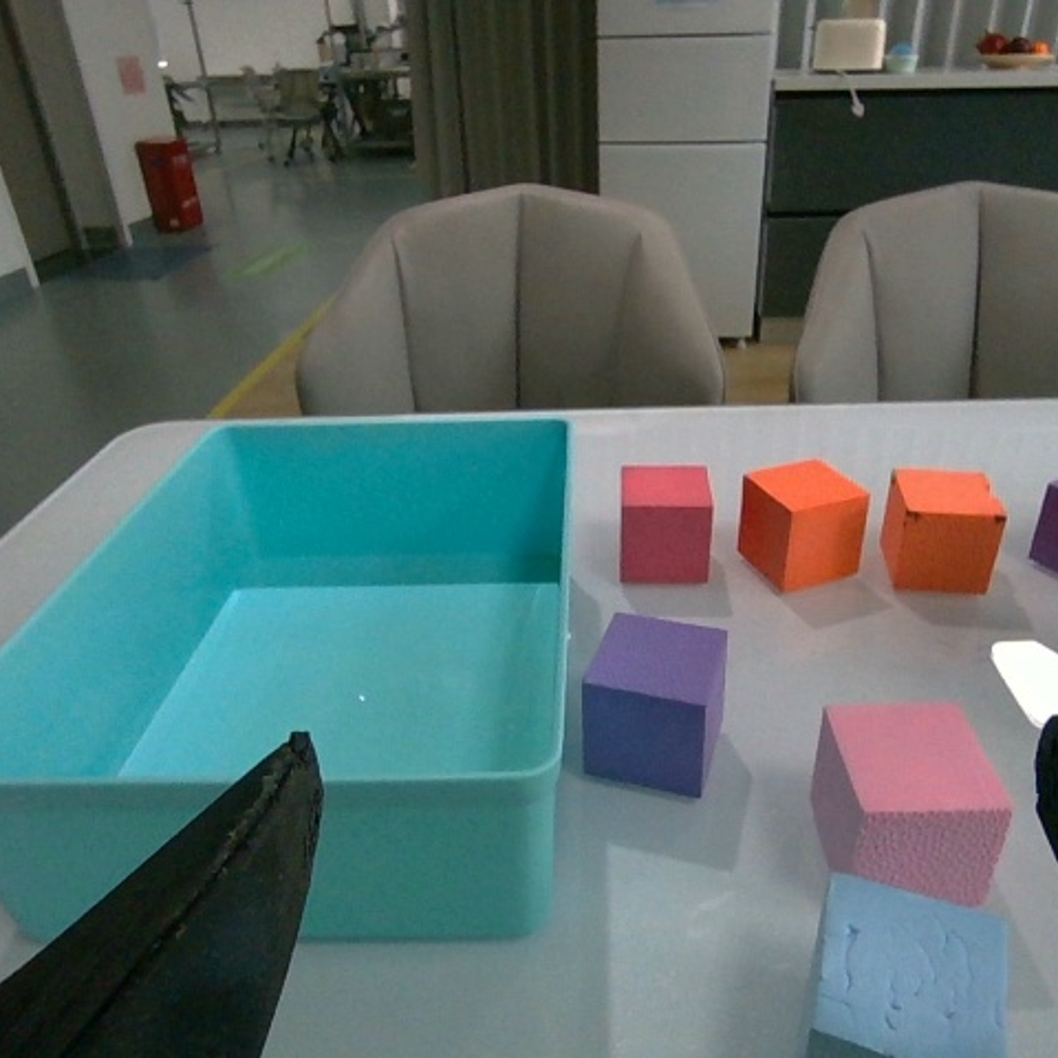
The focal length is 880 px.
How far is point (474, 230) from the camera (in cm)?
103.3
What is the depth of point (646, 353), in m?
0.983
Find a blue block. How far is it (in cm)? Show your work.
Location: (911, 968)
Edges: (814, 965), (1006, 965)
Span in pixels = 1006 - 814 = 192 px
Real span ≈ 6.0 cm
Distance from the camera = focal length · real span / span in pixels = 880 · 6.0 / 192 = 27.5 cm
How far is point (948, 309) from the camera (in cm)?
103.7
